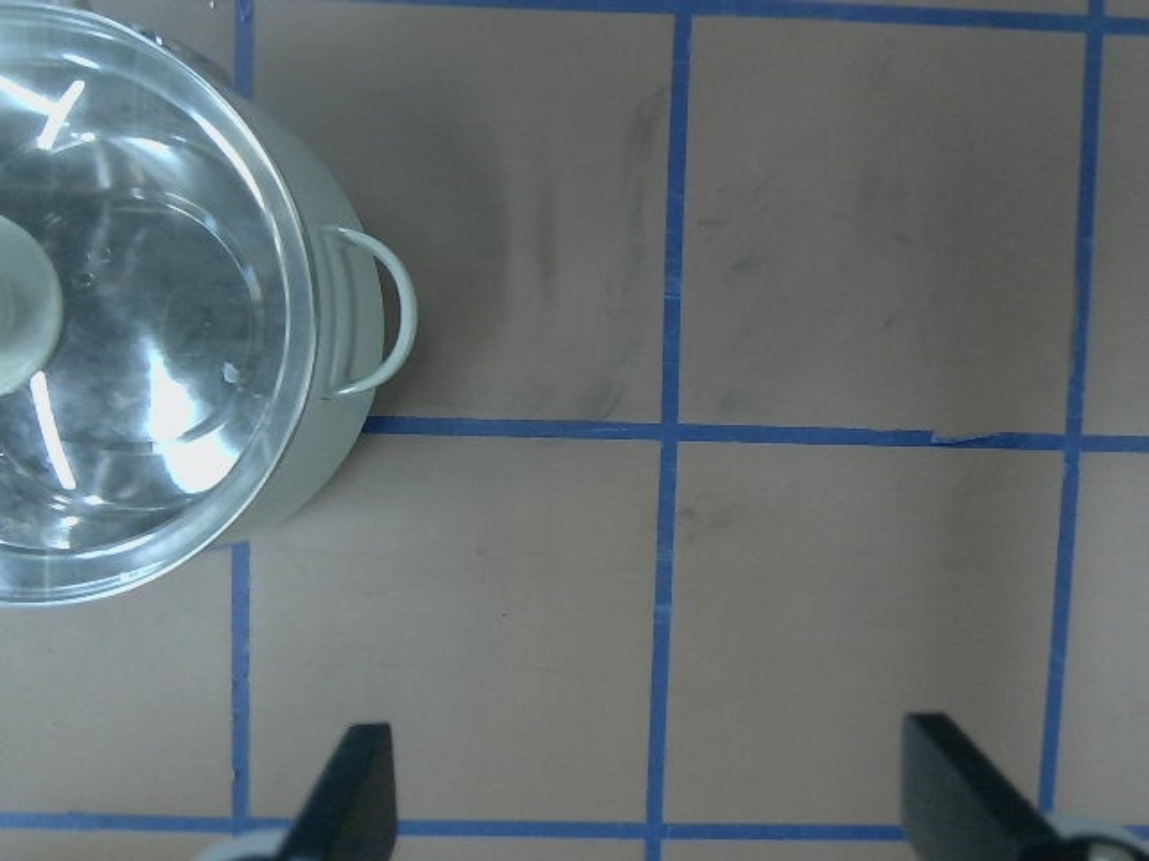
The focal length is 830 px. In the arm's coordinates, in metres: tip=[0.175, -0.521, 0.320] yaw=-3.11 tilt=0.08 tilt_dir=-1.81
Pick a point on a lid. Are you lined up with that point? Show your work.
Lid: at (157, 318)
Where the gripper would land: (590, 521)
Offset right in the image: about -0.219 m
Offset up in the image: about 0.116 m
Image right, in the arm's axes = (cos(yaw), sin(yaw)) = (cos(-3.11), sin(-3.11)) = (-1.000, -0.032)
Image up, in the arm's axes = (-sin(yaw), cos(yaw)) = (0.032, -1.000)
Move = offset right * image right + offset up * image up = -0.219 * (-1.000, -0.032) + 0.116 * (0.032, -1.000) = (0.223, -0.109) m
New position = tip + move = (0.175, -0.521) + (0.223, -0.109) = (0.398, -0.630) m
Length of the move = sqrt(0.223^2 + (-0.109)^2) = 0.248 m
Lined up (within 0.02 m)? 0.248 >= 0.02, so no
